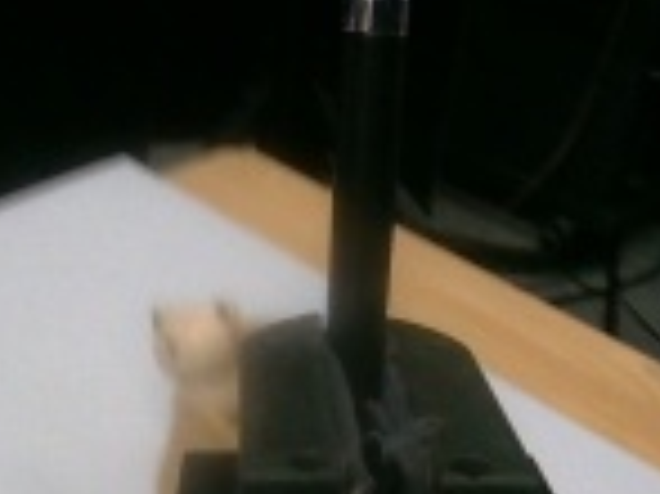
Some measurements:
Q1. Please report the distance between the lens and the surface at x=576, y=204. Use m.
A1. 1.72

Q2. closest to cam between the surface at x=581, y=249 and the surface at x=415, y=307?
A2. surface at x=415, y=307

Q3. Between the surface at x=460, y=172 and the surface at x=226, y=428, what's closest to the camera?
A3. surface at x=226, y=428

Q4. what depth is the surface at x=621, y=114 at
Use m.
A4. 1.60

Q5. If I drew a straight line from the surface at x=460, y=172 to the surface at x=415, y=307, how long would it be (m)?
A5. 1.33

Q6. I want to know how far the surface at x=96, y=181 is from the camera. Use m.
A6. 0.59

